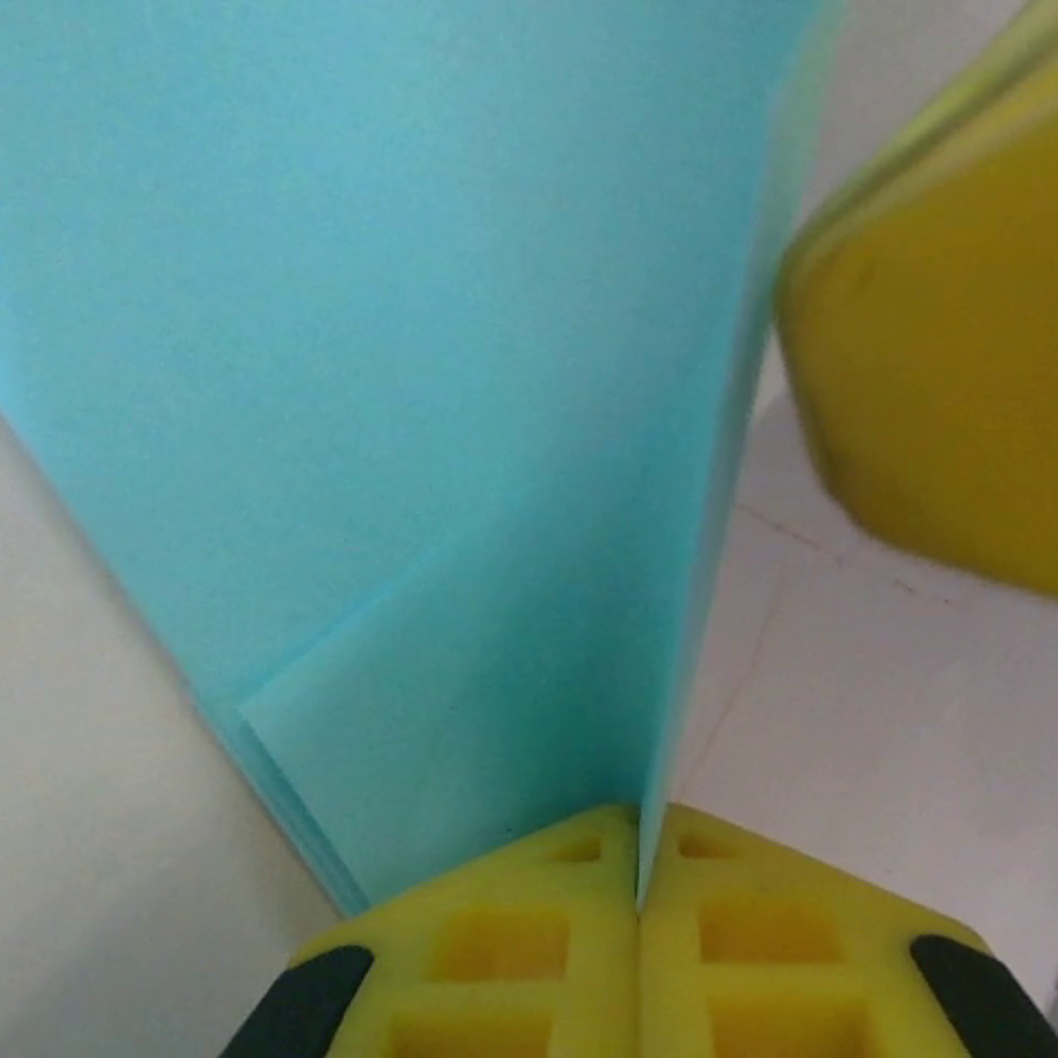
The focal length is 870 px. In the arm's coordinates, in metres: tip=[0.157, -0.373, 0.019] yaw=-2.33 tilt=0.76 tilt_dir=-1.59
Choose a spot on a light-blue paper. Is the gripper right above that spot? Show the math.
Light-blue paper: at (358, 307)
Going straight down, the gripper lands at: (620, 840)
Offset right in the image ≈ -0.030 m
Offset up in the image ≈ 0.055 m
Image right, in the arm's axes = (cos(yaw), sin(yaw)) = (cos(-2.33), sin(-2.33)) = (-0.688, -0.725)
Image up, in the arm's axes = (-sin(yaw), cos(yaw)) = (0.725, -0.688)
Move = offset right · image right + offset up · image up = -0.030 · (-0.688, -0.725) + 0.055 · (0.725, -0.688) = (0.061, -0.016) m
Target = tip + move = (0.157, -0.373) + (0.061, -0.016) = (0.218, -0.389) m
Length of the move = √(0.061² + (-0.016)²) = 0.063 m
Lined up (within 0.02 m)? 0.063 ≥ 0.02, so no
